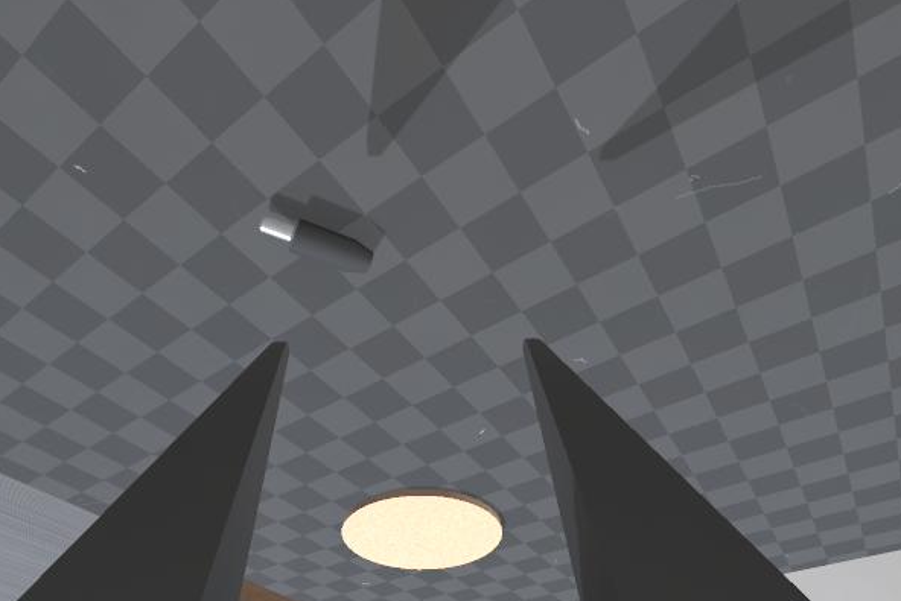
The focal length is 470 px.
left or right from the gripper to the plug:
left
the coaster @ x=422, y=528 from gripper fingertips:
7.9 inches
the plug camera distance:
5.9 inches
